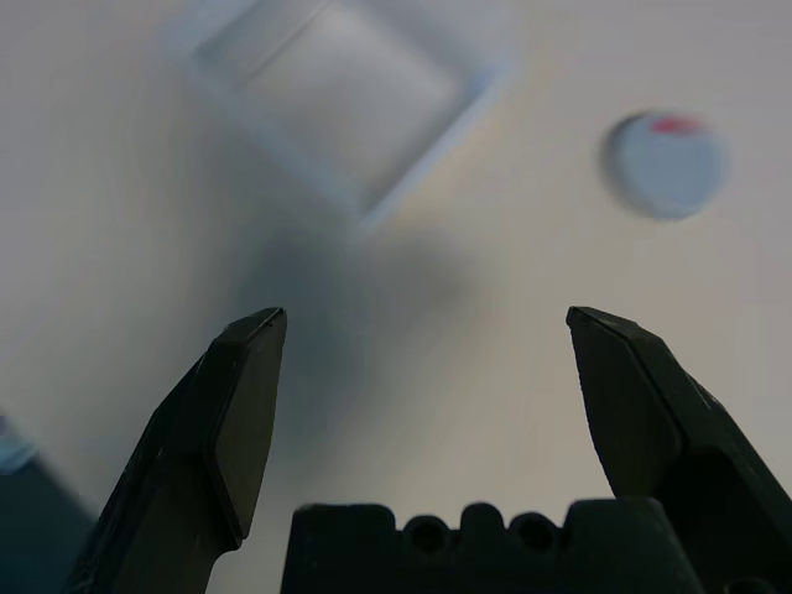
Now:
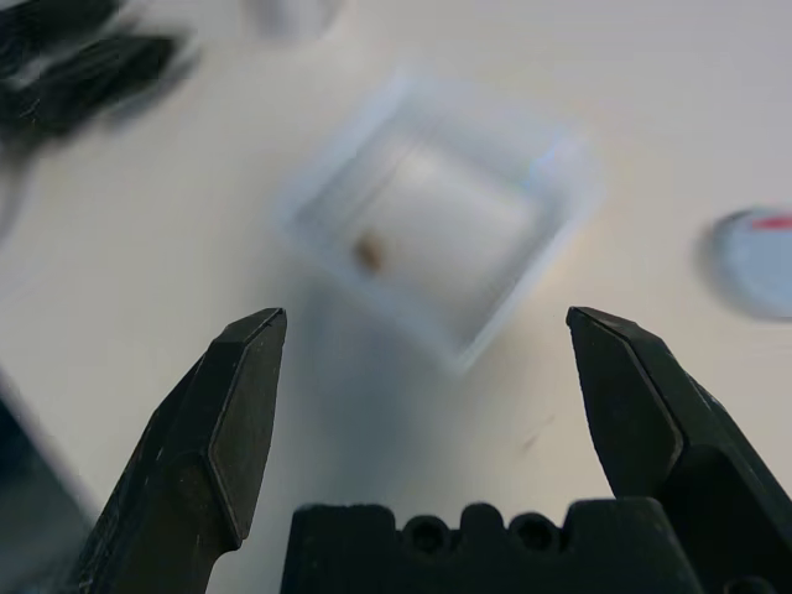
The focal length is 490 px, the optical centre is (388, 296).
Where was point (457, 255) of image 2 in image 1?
[370, 119]
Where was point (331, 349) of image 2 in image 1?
[230, 203]
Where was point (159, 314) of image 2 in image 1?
[28, 150]
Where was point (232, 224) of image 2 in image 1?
[120, 57]
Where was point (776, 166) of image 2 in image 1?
[676, 71]
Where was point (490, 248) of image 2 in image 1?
[405, 115]
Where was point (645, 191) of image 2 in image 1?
[560, 78]
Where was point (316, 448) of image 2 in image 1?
[209, 300]
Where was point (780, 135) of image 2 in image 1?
[685, 41]
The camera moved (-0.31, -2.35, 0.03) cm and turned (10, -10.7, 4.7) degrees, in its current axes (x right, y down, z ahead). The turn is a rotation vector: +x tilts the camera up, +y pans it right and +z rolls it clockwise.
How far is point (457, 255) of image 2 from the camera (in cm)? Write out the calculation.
Match in image 1: (370, 119)
Lens distortion: small
Without the rotation = (370, 119) rotated by (-10, 10.7, -4.7) degrees = (450, 208)
Parallax in y = 208 - 255 = -47 px
Pixels from centre = 208 - 296 = -88 px
Depth = (focal length * move down - pixels from centre * move ahead) / parallax = (490 * (-2.35) - (-88) * 0.03) / (-47) = (-1151.5 - (-2.64)) / (-47) = -1148.86 / (-47) = 24.4 cm
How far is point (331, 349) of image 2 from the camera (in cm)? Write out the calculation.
Match in image 1: (230, 203)
Lens distortion: small
Without the rotation = (230, 203) rotated by (-10, 10.7, -4.7) degrees = (325, 301)
Parallax in y = 301 - 349 = -48 px
Pixels from centre = 301 - 296 = 5 px
Depth = (focal length * move down - pixels from centre * move ahead) / parallax = (490 * (-2.35) - 5 * 0.03) / (-48) = (-1151.5 - 0.15) / (-48) = -1151.65 / (-48) = 24.0 cm
